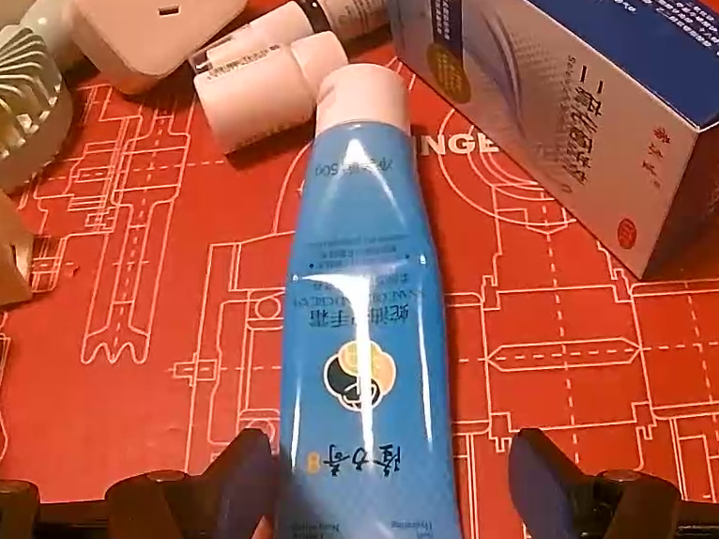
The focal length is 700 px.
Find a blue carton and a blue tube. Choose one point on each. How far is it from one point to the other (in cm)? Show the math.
Blue carton: pixel (619, 87), depth ≈ 14.7 cm
Blue tube: pixel (363, 426), depth ≈ 16.4 cm
Gap across the image ≈ 9.7 cm
Depth gap = 16.4 − 14.7 = 1.7 cm
Distance = √(gap across the image² + depth gap²) = √(9.7² + 1.7²) = 9.8 cm
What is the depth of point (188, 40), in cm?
22.5
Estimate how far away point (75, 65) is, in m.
0.25
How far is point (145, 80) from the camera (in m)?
0.22
